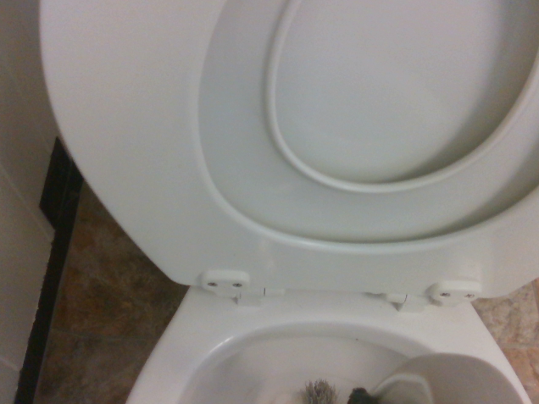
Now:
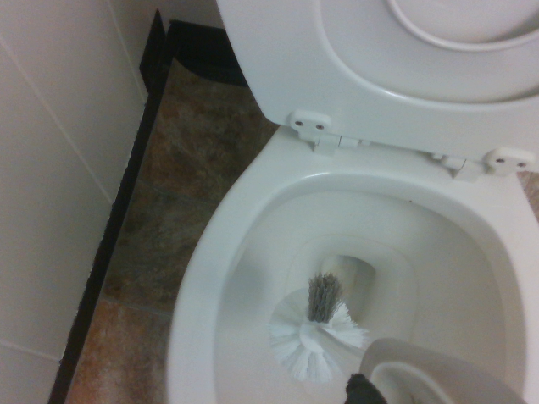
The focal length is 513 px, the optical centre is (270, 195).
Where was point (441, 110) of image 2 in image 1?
[371, 254]
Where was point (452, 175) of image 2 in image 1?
[397, 308]
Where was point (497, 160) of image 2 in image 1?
[441, 294]
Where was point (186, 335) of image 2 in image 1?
out of view
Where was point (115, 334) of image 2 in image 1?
out of view
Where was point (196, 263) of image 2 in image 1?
out of view
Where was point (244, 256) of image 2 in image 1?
out of view
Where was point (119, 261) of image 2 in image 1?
out of view
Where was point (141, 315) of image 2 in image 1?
out of view
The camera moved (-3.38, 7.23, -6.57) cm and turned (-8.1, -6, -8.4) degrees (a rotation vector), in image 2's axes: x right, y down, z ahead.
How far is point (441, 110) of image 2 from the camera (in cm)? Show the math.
Match in image 1: (371, 254)
Lens distortion: small
Without the rotation = (371, 254) rotated by (8.1, 6, 8.4) degrees = (422, 200)
Shift in y = 200 − 110 = 90 px
Pixels from centre = 200 − 195 = 5 px
Depth = (focal length × move down − pixels from centre × move ahead) / shift = (513 × 7.23 − 5 × (-6.57)) / 90 = (3708.99 − (-32.85)) / 90 = 3741.84 / 90 = 41.6 cm
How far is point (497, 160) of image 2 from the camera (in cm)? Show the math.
Match in image 1: (441, 294)
Lens distortion: small
Without the rotation = (441, 294) rotated by (8.1, 6, 8.4) degrees = (487, 251)
Shift in y = 251 − 160 = 91 px
Pixels from centre = 251 − 195 = 56 px
Depth = (focal length × move down − pixels from centre × move ahead) / shift = (513 × 7.23 − 56 × (-6.57)) / 91 = (3708.99 − (-367.92)) / 91 = 4076.91 / 91 = 44.8 cm
